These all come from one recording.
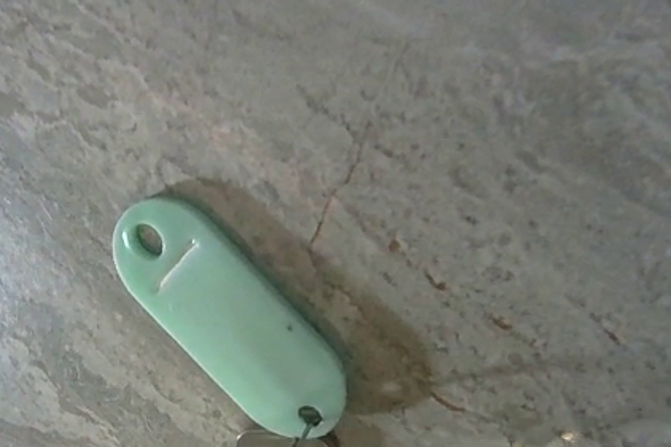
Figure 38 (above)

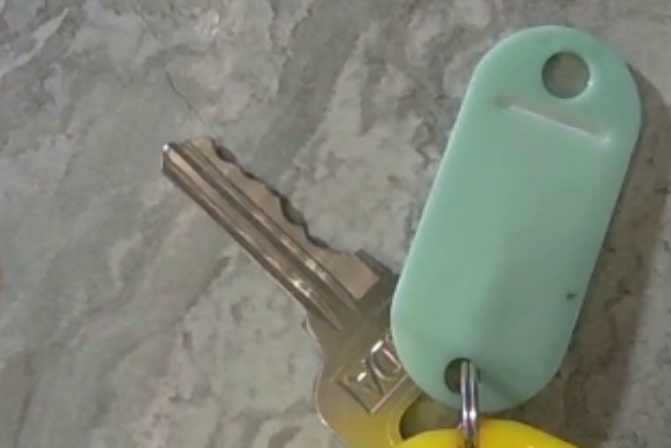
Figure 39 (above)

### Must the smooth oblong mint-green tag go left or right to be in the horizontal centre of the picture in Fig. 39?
left

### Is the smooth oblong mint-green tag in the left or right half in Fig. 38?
left

